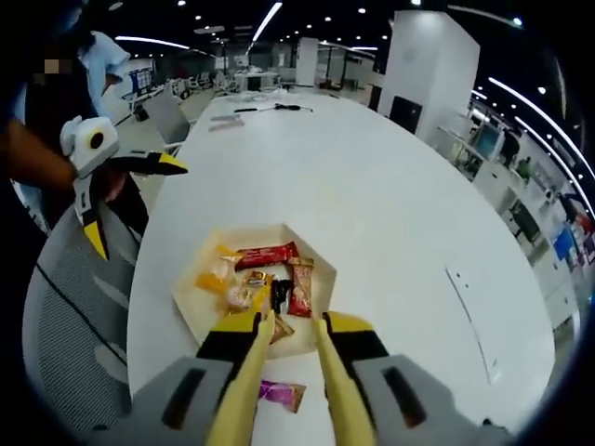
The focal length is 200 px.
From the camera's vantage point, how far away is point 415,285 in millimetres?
275

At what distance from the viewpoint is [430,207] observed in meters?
0.429

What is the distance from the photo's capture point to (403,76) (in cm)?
183.2

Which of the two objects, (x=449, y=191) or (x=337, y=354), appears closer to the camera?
(x=337, y=354)

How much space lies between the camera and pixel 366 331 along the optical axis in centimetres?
7.9

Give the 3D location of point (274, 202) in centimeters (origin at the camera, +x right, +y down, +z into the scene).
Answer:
(-3.8, -5.1, 38.5)

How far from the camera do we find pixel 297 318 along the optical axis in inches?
9.09

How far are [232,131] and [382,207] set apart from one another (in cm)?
58.1

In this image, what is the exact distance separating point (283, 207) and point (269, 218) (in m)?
0.041

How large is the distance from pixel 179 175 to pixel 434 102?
2872mm

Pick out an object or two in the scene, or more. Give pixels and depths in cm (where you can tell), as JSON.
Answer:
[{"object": "purple packet", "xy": [280, 395], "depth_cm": 15.3}, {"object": "red bar", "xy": [266, 254], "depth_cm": 27.8}, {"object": "white round table", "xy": [390, 205], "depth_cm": 41.1}, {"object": "brown packet", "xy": [280, 328], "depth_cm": 20.8}, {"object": "grey mesh chair", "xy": [65, 344]}]

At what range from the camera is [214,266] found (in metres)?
0.253

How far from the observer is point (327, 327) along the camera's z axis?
8.7 centimetres

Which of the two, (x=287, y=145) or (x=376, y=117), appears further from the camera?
(x=376, y=117)

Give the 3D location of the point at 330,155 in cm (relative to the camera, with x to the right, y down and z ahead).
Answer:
(11.0, -21.5, 54.8)

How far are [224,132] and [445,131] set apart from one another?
96.73 inches

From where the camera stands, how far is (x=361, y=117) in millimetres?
957

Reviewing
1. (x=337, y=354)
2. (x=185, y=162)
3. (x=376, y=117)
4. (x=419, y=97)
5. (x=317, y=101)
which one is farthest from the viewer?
(x=419, y=97)
